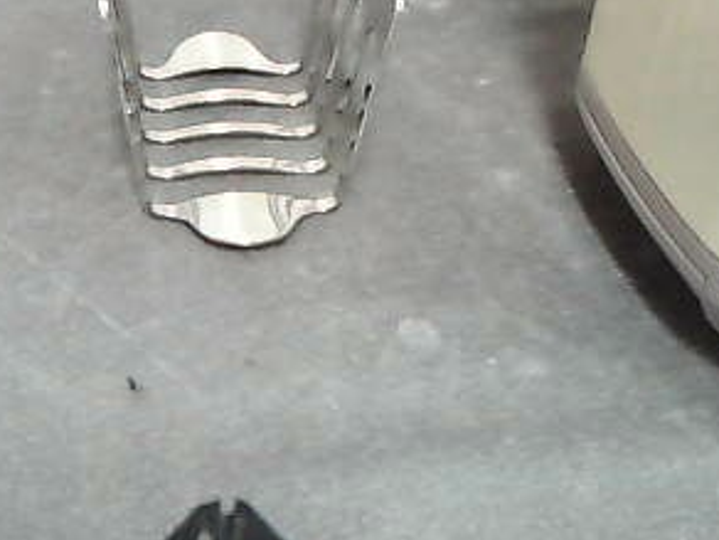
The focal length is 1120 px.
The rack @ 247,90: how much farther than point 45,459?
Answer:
4.9 inches.
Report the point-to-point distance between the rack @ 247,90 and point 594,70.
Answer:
4.3 inches.
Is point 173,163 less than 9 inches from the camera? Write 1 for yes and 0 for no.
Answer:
0
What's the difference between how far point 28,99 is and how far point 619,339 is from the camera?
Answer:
2.6 inches.
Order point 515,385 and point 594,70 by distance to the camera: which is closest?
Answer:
Point 515,385.
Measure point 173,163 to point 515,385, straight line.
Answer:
4.8 inches.
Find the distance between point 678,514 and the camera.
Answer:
9.6 inches.
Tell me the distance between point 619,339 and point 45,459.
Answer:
5.6 inches.
